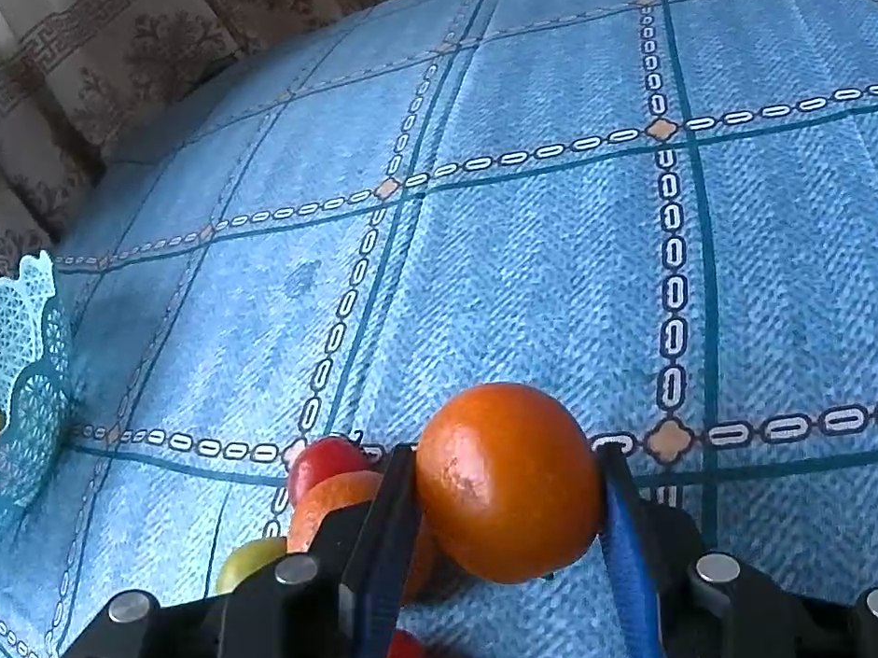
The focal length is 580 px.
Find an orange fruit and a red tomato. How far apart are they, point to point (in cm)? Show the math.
Orange fruit: at (504, 462), depth ≈ 10.0 cm
Red tomato: at (333, 454), depth ≈ 15.9 cm
Offset in the image plane ≈ 5.2 cm
Depth offset = 15.9 - 10.0 = 5.9 cm
Total distance = √(offset in the image plane² + depth offset²) = √(5.2² + 5.9²) = 7.9 cm
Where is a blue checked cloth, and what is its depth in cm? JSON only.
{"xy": [851, 217], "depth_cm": 15.9}
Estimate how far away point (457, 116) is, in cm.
27.2
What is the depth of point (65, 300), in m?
0.331
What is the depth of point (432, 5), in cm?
40.0
